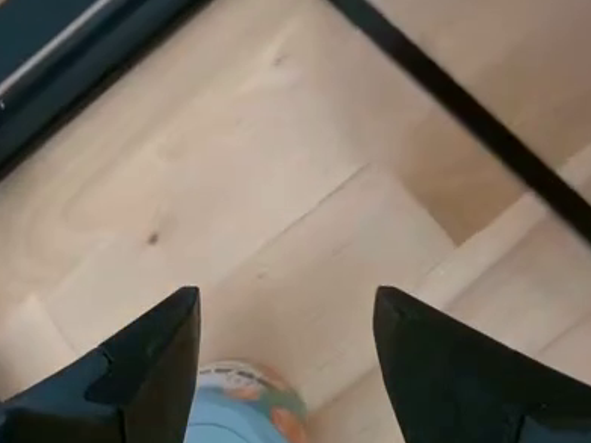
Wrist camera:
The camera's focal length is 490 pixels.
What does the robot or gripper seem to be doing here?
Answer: It seems to be reaching toward a round object with a blue top, perhaps to pick it up.
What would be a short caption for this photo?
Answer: Gripper above a wooden surface
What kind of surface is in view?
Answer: It is a light wooden surface made of boards, with visible grain and knots.
Kindly provide the distance between the can at pixel (239,425) and pixel (62,283).
Answer: 11 cm.
